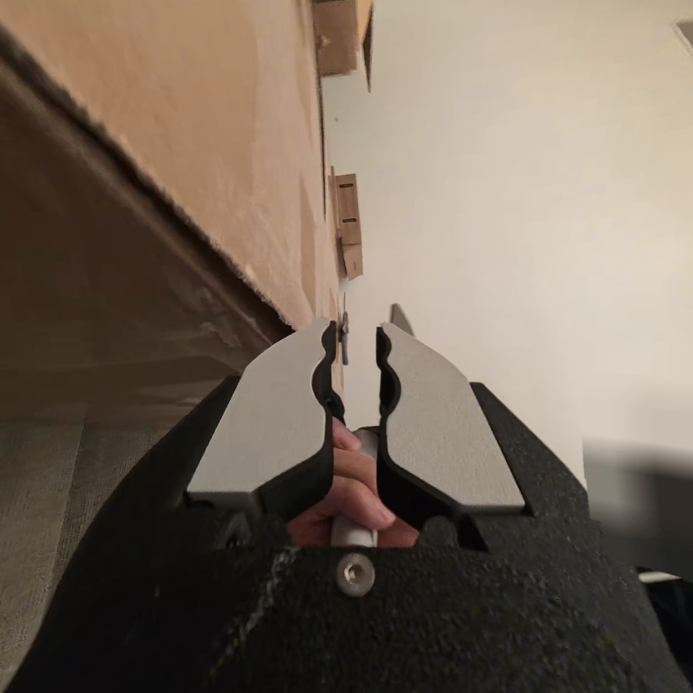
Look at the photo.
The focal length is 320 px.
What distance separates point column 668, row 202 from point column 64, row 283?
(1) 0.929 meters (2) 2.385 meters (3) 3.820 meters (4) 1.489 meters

2

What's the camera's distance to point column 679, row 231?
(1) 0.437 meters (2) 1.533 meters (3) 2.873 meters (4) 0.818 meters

2

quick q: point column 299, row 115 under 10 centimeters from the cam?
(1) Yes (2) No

2

